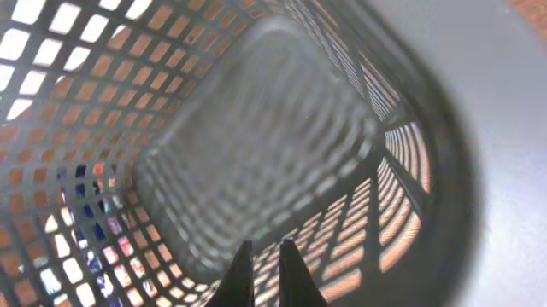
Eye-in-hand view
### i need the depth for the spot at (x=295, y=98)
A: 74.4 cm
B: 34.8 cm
B

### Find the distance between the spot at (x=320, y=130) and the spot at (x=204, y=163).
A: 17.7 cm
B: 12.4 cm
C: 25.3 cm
A

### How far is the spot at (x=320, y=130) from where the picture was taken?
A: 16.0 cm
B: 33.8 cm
B

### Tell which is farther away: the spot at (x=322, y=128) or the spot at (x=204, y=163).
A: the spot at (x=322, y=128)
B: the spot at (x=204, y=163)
B

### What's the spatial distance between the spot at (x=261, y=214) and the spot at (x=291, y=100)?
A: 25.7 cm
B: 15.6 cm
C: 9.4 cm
B

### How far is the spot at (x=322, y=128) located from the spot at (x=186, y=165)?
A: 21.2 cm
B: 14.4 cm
A

